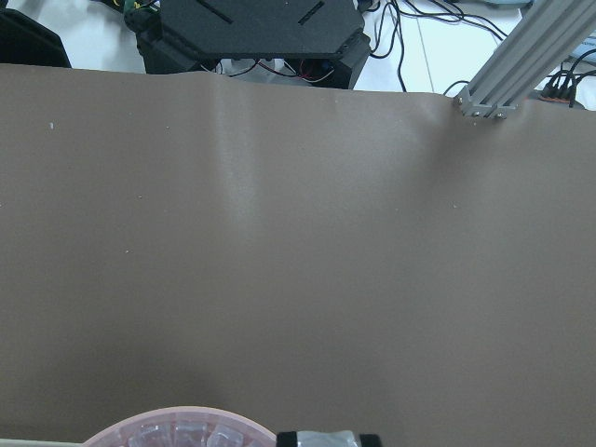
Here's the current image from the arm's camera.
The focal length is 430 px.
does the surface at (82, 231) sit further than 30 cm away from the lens Yep
